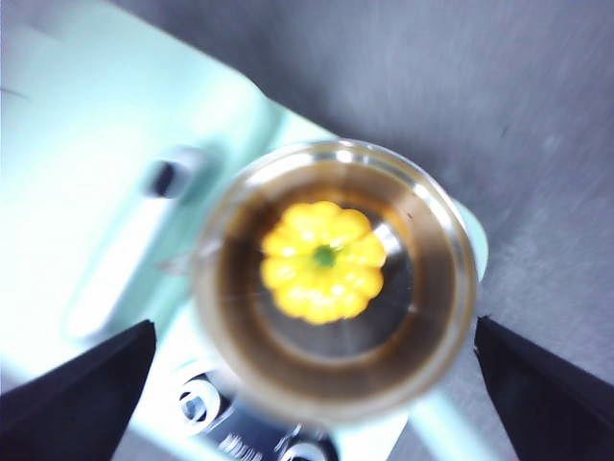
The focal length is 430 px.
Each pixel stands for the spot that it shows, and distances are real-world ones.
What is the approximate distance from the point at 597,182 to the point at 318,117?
9.34 inches

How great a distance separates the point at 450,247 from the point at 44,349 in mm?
268

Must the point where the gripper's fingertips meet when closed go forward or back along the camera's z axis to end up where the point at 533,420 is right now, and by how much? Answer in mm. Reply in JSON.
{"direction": "back", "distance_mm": 28}

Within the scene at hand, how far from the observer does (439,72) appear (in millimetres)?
368

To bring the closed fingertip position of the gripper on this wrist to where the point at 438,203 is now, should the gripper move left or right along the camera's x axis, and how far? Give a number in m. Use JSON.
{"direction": "right", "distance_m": 0.062}

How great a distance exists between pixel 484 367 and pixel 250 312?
0.171 metres

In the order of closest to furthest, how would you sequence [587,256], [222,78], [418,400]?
[418,400] < [222,78] < [587,256]

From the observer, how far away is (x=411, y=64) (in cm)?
36.9

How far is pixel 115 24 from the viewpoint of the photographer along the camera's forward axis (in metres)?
0.293

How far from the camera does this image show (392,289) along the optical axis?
268mm

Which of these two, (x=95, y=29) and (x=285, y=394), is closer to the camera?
(x=285, y=394)

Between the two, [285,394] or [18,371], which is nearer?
[285,394]

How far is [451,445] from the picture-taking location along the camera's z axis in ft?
0.793

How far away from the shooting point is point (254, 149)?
29.5 centimetres

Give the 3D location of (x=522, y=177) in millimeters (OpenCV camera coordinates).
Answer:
(173, -43, 361)

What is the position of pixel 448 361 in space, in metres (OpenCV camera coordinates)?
(0.069, 0.068, 0.223)

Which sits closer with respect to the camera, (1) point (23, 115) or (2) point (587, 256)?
(1) point (23, 115)

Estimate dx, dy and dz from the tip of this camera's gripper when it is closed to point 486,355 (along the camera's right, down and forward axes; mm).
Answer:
(44, 4, -9)

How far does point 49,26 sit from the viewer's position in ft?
0.991

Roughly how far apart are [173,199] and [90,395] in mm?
167

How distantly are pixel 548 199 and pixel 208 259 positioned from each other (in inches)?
11.08

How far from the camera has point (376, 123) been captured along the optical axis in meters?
0.369

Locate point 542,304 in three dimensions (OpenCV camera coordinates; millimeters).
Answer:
(186, 62, 355)

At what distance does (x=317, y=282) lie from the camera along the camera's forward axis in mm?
262

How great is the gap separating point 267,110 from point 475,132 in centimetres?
18.3

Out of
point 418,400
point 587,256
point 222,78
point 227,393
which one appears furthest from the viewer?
point 587,256

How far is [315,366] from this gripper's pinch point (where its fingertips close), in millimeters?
138
